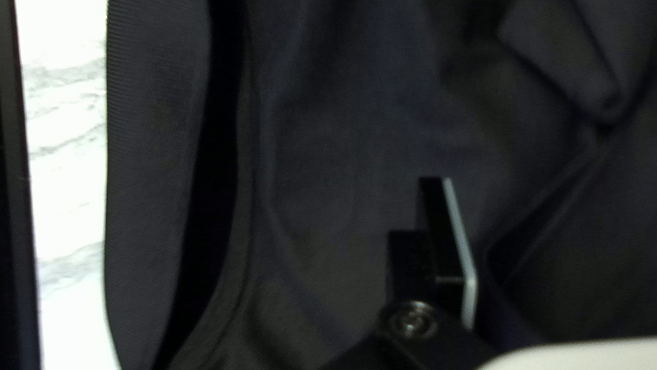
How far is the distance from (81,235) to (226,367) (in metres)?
0.077

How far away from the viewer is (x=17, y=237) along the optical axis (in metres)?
0.246

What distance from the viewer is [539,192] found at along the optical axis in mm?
196

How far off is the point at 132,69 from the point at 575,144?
0.134 m

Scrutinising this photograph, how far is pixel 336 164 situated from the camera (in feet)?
0.667

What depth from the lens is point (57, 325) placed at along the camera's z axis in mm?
251

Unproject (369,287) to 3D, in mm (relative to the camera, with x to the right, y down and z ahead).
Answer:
(13, 32, 203)

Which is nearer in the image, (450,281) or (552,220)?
(450,281)

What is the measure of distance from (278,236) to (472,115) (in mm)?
71

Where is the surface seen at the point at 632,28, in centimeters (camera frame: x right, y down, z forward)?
(8.5, -4.4, 17.9)

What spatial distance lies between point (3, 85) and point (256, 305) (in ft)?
0.380

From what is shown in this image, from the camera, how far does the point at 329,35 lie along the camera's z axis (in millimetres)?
189

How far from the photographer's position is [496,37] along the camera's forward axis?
0.190 m

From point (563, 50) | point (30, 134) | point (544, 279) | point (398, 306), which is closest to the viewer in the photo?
point (398, 306)

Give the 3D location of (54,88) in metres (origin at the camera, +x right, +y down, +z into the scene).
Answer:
(-0.093, -0.033, 0.227)

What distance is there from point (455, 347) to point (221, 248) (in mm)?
123

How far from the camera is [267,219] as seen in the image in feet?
0.685

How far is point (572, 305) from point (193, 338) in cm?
12.3

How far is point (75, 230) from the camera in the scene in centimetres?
24.0

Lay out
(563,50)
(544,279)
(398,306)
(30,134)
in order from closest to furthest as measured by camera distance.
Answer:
1. (398,306)
2. (563,50)
3. (544,279)
4. (30,134)

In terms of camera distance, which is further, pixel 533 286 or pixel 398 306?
pixel 533 286

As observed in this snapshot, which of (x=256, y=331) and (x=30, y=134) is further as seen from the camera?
(x=30, y=134)

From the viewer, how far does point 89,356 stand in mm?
254
